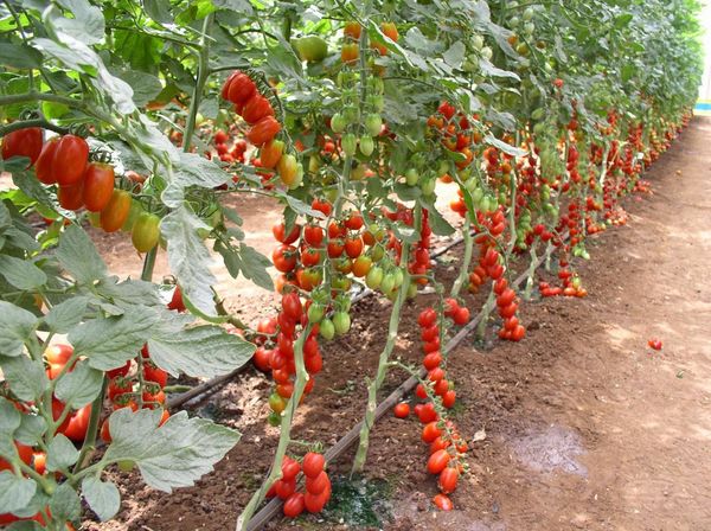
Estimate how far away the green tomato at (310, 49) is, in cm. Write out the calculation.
Edges: (293, 46), (327, 46)
Actual size ≈ 9.2 cm
Size in pixels = 327 - 293 = 34 px
Focal length ≈ 630 px
Depth = focal length × actual size / size in pixels = 630 × 9.2 / 34 = 170.5 cm
